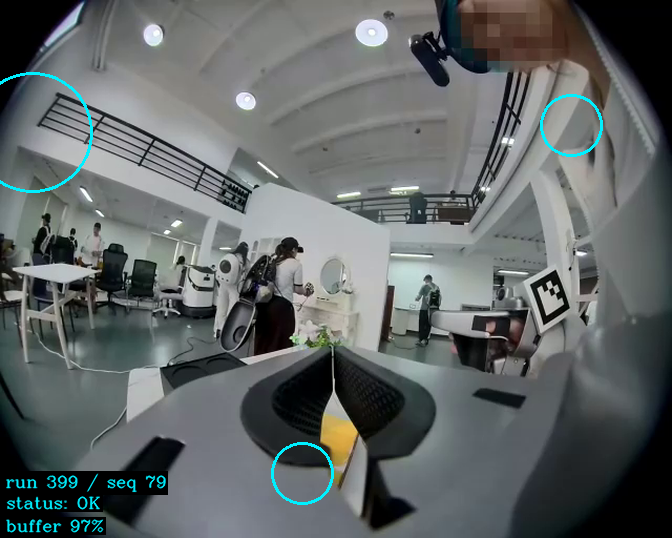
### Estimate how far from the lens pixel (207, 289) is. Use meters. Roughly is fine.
2.7 m

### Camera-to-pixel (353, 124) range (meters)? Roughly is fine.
3.8 m

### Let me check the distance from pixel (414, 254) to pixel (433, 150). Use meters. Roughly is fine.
3.7 m

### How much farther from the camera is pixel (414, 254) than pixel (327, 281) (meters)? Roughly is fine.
1.5 m

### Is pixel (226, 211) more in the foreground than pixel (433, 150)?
Yes

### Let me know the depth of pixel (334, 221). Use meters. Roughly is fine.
2.7 m

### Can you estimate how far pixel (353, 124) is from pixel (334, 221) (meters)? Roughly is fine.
3.8 m

